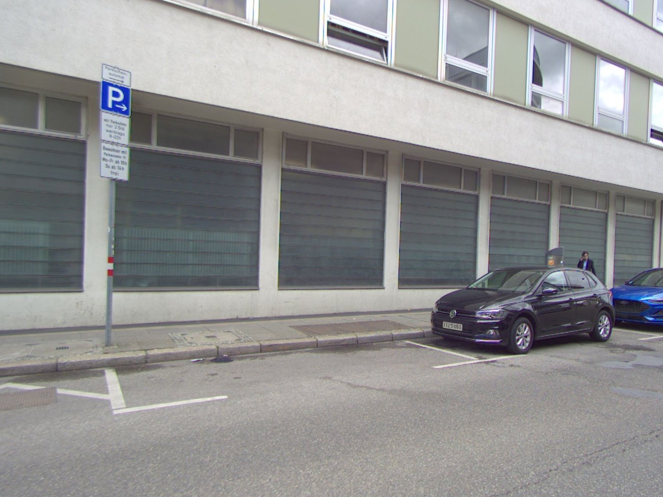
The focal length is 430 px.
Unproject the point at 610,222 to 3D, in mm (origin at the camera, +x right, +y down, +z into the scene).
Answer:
(10525, -930, 16489)

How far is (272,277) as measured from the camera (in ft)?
31.8

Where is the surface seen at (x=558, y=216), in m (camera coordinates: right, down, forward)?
(7.81, -1.08, 15.08)

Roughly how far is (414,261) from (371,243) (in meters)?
1.55

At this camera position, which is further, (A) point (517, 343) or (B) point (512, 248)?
(B) point (512, 248)

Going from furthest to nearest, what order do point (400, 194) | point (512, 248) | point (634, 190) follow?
point (634, 190)
point (512, 248)
point (400, 194)

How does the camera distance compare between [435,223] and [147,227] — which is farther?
[435,223]

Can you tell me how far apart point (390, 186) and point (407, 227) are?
3.93 ft

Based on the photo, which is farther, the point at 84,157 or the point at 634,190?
the point at 634,190

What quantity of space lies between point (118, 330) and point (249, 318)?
257 cm

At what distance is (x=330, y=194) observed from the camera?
10.5 meters

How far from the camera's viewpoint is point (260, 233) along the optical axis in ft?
31.4

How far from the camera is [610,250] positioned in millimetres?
16509

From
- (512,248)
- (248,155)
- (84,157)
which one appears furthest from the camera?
(512,248)

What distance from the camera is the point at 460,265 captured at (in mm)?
12633

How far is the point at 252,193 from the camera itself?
9.60 m

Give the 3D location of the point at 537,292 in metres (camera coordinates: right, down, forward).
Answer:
(3.60, 0.75, 7.61)

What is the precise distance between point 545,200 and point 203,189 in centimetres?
1114

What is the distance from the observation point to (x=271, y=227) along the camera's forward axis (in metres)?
9.69

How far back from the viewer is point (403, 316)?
31.9 feet

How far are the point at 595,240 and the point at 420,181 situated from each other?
8.46 metres

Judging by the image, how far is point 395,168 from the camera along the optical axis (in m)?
11.4

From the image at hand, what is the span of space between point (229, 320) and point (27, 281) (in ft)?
11.6
